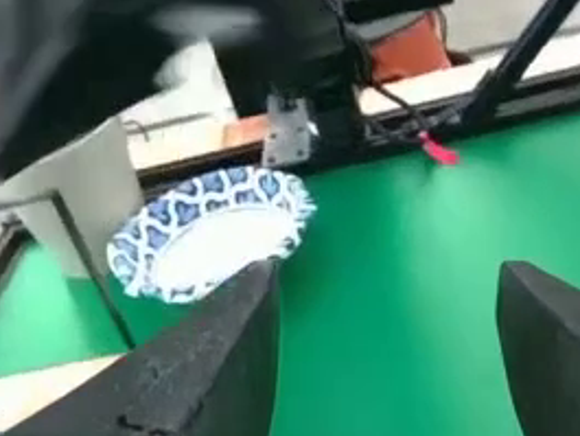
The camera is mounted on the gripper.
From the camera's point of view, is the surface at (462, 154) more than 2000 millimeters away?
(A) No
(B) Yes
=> A
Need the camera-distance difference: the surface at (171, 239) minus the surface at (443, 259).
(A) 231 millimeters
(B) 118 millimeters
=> B
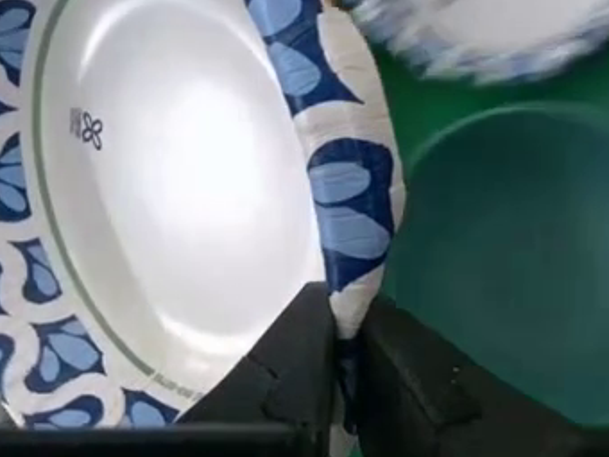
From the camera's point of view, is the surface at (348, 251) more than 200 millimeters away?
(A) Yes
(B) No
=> B
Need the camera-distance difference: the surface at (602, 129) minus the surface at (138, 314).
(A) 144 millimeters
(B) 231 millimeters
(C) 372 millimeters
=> A
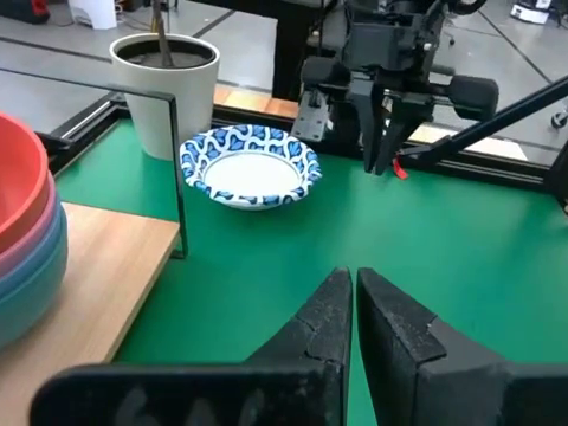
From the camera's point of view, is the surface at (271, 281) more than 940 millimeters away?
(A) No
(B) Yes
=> A
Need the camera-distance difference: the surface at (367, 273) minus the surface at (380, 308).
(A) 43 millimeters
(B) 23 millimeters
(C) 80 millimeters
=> B
